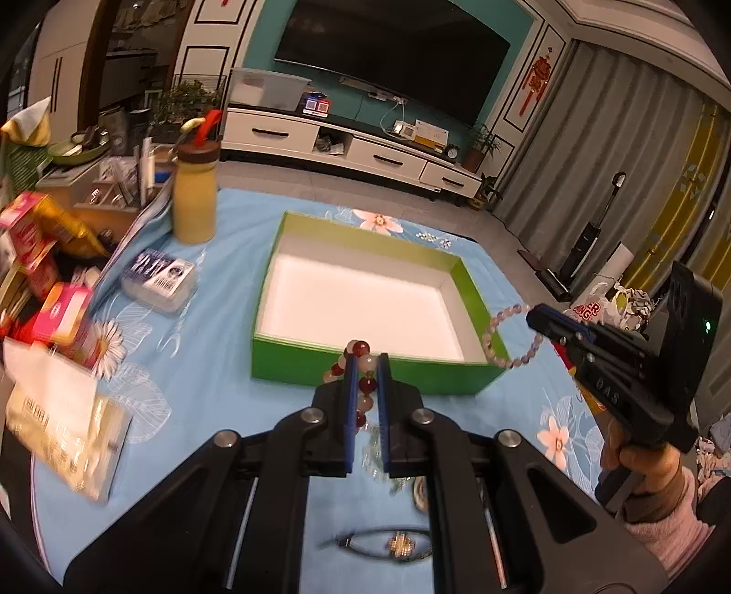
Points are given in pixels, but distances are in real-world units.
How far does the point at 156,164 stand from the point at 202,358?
316 millimetres

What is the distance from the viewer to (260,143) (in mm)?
1499

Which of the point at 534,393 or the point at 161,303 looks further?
the point at 534,393

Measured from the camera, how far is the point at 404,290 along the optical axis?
430mm

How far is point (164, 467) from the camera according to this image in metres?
0.150

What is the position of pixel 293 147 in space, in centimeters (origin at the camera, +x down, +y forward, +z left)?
(-90.5, 159.0, 46.3)

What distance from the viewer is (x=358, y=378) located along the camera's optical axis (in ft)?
0.366

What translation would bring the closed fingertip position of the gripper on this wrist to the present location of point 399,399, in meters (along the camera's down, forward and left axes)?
(0.003, -0.039, -0.012)

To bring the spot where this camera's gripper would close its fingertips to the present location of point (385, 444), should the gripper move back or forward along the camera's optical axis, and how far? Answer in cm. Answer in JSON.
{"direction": "back", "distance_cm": 5.7}

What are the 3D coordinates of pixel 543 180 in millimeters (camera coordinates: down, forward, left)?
(-1019, 2090, -1657)

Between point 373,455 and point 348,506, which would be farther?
point 373,455

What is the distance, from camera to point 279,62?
136.5cm

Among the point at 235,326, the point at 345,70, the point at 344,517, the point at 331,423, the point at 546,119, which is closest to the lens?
the point at 331,423

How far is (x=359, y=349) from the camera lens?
0.127 metres

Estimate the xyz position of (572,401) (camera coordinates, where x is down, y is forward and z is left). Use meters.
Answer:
(0.203, 0.378, -0.376)

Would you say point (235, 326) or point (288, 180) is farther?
point (288, 180)

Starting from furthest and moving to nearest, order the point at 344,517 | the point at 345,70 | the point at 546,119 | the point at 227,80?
1. the point at 546,119
2. the point at 345,70
3. the point at 227,80
4. the point at 344,517

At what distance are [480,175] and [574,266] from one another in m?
1.221

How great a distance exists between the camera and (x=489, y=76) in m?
1.655

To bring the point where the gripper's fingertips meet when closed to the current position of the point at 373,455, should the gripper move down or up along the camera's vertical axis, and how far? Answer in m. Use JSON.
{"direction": "down", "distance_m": 0.121}

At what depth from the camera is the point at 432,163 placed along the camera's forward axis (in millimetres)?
1928

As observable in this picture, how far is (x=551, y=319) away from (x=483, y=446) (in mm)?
157

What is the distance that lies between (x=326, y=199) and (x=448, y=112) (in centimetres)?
130.5

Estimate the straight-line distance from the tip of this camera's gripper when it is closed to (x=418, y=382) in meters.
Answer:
0.164

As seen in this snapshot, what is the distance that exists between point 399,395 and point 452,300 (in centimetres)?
35.0

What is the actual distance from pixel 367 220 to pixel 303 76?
168.2 cm

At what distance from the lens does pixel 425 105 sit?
1805mm
